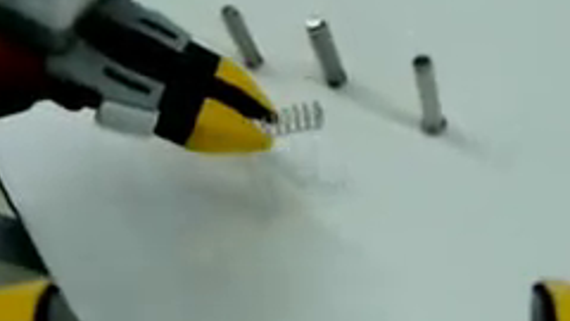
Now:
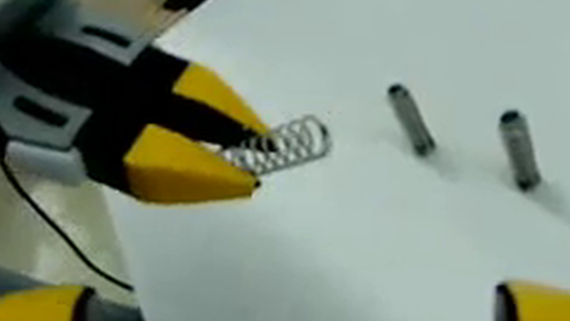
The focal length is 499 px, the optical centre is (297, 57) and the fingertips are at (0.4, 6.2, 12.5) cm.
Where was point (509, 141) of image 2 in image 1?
[317, 46]
